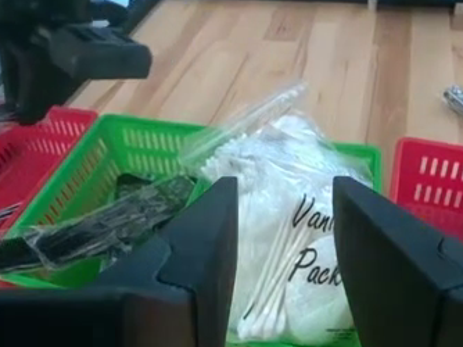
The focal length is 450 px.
(1) For someone being photographed and looking back at this camera, is the dark packet at (89, 233) on their right or left?
Solution: right
(2) Nudging the dark packet at (89, 233) sideways with fingers on its left side in the camera's view: toward the gripper or away from the gripper?
Solution: toward the gripper
